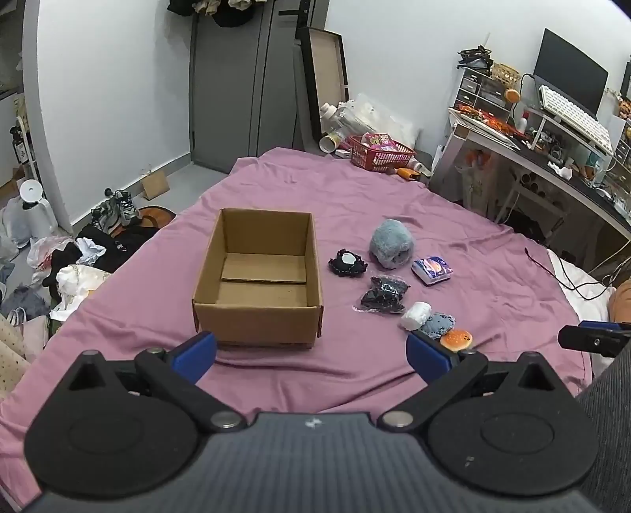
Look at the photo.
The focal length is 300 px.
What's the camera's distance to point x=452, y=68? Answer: Approx. 89.2 centimetres
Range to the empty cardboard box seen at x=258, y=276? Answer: Approx. 48.5 centimetres
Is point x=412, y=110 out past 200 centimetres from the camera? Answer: No
